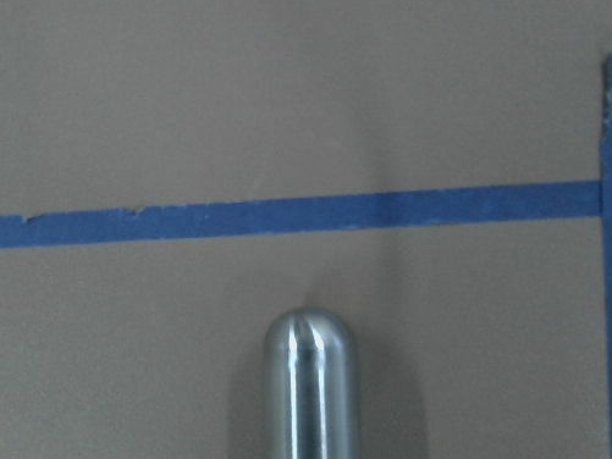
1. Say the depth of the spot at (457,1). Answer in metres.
0.158
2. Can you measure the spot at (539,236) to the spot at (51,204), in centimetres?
13.9
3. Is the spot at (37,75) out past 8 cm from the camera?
yes
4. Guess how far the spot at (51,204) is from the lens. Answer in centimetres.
16.4
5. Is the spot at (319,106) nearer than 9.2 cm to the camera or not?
no
